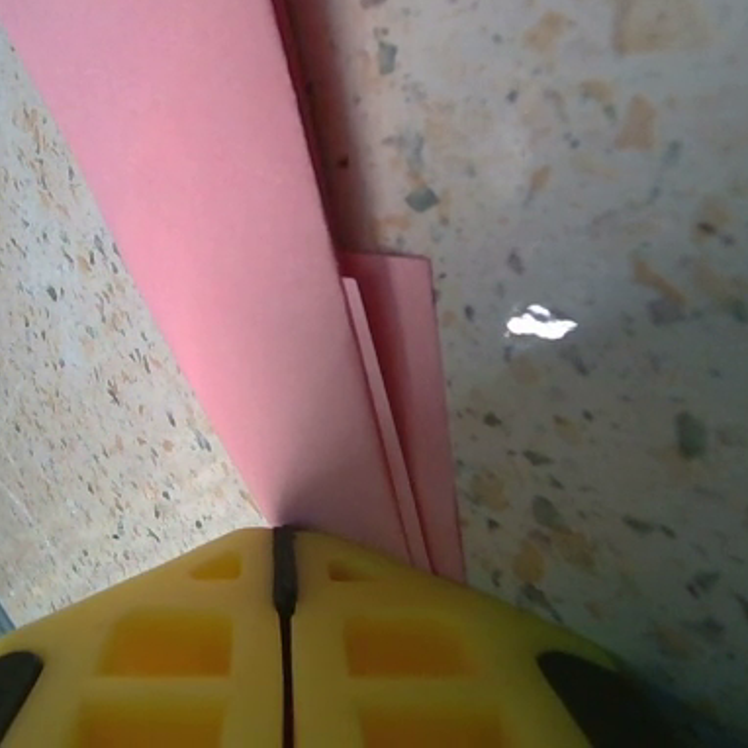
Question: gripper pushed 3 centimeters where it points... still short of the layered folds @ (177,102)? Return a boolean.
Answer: false

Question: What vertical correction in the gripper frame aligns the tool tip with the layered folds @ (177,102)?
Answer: up by 5.3 centimeters

